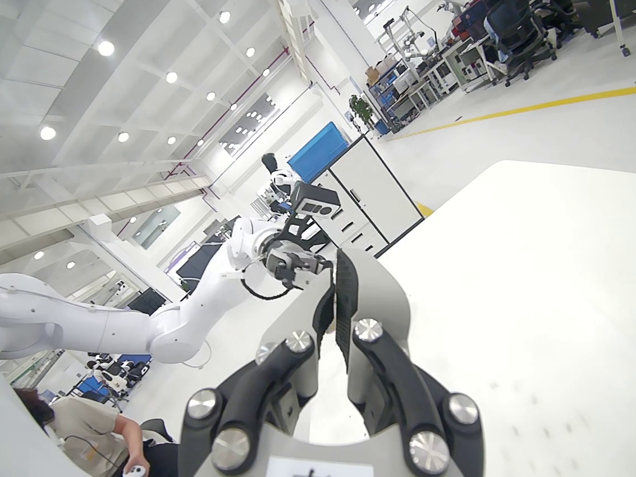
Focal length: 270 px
Input: The blue panel — real length in feet?
Output: around 1.7 ft
Input: Can you tell whether the blue panel is broader than 2 ft?
Output: no
Input: Depth-wise, the blue panel or the potted plant: which comes first?
Output: the blue panel
